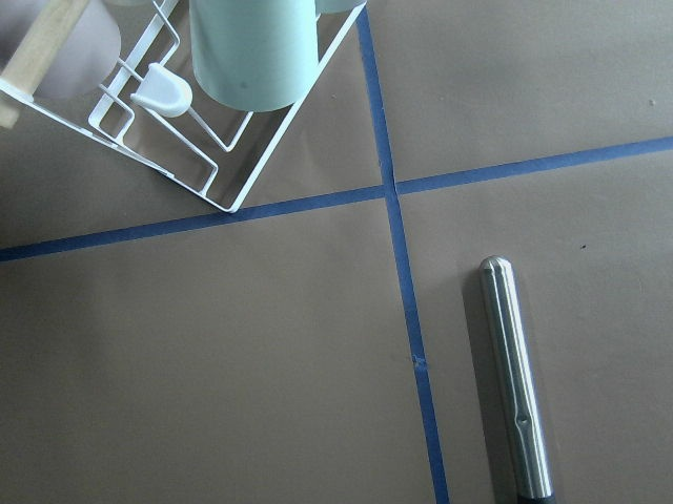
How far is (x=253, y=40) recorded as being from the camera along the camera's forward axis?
0.245 metres

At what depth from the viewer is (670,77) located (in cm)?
36.5

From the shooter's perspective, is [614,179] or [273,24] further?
[614,179]

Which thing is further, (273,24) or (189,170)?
(189,170)

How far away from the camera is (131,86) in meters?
0.377

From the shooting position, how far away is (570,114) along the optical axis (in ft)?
1.205

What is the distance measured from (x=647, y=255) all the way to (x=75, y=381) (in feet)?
1.454

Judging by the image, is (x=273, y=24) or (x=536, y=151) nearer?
(x=273, y=24)

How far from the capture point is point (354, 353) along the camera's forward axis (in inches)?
14.54

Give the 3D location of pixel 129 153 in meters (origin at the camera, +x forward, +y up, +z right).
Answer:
(0.369, 0.076, -0.156)

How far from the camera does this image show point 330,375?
1.212 feet

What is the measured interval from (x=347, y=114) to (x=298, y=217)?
0.286 ft

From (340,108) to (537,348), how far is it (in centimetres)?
23.4

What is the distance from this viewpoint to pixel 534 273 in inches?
14.41

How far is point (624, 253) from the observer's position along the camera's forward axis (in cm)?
36.4

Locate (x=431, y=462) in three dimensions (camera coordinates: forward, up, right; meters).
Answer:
(0.366, -0.155, 0.071)

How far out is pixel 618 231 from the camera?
1.195 ft

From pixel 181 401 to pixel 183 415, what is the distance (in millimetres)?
10

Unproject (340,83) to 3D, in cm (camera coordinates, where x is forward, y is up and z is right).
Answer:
(37.3, 13.1, 0.2)

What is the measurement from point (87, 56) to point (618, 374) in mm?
415

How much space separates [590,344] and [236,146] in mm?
305
